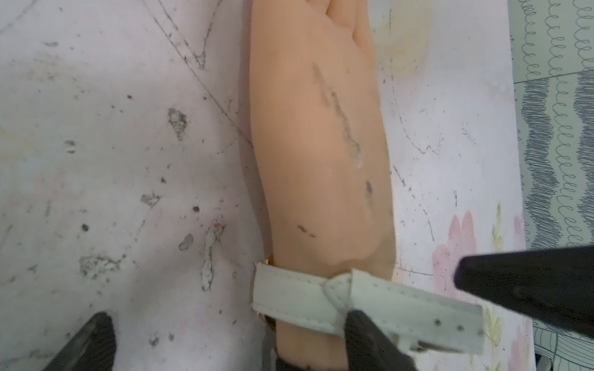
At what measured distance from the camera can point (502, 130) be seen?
43.4 centimetres

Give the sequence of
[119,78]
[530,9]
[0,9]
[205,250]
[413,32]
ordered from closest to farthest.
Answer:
[0,9], [119,78], [205,250], [413,32], [530,9]

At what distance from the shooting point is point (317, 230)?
105 mm

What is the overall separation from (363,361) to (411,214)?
16.4 cm

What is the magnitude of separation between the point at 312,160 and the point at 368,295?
38mm

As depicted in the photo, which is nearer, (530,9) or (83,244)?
(83,244)

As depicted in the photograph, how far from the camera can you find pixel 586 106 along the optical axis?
0.515 meters

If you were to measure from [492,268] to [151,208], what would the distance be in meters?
0.100

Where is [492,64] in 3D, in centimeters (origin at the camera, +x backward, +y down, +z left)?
(-40.6, -12.9, -21.2)

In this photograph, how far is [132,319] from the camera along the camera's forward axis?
0.318ft

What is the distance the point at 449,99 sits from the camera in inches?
12.00

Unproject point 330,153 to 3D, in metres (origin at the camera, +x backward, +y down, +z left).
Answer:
(-0.106, -0.010, -0.009)

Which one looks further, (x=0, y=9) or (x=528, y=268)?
(x=528, y=268)

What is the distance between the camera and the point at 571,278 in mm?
102

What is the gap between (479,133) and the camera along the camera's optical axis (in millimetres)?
367

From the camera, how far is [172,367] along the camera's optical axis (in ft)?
0.357

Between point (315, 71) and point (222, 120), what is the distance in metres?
0.039

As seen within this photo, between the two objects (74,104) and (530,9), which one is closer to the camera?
(74,104)

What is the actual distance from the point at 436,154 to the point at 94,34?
25.7 centimetres

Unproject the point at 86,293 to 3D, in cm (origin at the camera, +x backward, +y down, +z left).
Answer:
(-8.6, 2.9, 6.0)

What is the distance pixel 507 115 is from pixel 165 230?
1.515 feet

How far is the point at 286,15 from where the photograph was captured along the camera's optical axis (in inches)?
4.15

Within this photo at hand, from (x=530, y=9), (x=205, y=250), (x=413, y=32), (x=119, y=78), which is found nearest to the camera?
(x=119, y=78)
